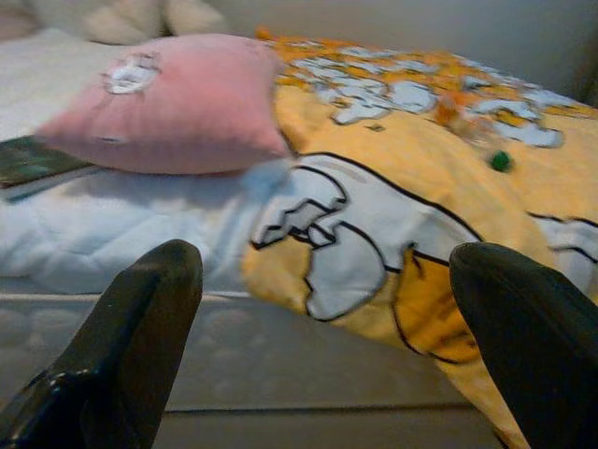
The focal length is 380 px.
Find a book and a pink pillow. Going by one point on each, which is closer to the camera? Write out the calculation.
Book: at (32, 167), depth ≈ 47.7 cm
Pink pillow: at (183, 107), depth ≈ 41.2 cm
Comparison: 41.2 < 47.7
Closer to the camera: pink pillow
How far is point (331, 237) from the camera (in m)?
0.43
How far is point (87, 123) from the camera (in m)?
0.41
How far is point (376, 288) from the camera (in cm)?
43.3
